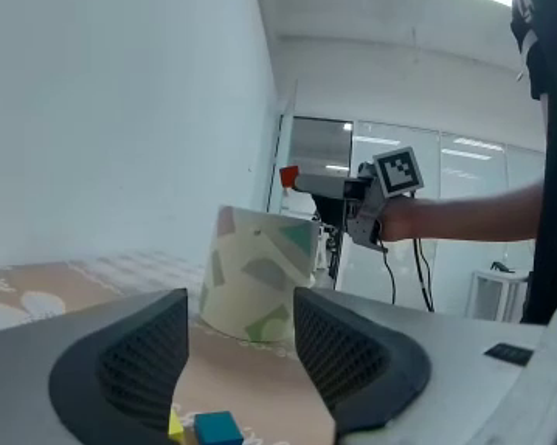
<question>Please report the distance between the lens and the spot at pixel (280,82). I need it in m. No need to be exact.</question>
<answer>2.80 metres</answer>
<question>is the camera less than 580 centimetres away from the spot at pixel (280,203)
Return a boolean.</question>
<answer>true</answer>
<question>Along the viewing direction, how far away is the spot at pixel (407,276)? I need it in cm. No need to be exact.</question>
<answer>283 centimetres</answer>
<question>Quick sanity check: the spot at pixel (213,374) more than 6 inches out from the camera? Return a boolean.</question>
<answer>true</answer>
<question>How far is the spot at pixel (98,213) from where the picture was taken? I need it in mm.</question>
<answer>460 millimetres</answer>
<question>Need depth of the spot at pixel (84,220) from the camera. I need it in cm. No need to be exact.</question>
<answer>42 centimetres</answer>
